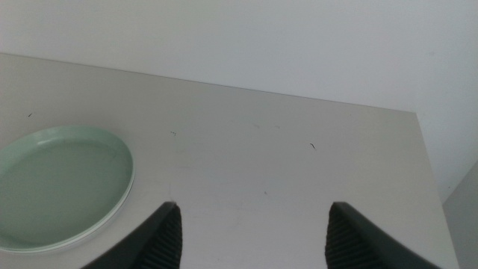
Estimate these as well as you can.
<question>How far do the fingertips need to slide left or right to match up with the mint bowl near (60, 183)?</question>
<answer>Left: 9.4in</answer>
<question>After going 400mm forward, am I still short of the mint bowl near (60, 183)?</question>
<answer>No</answer>
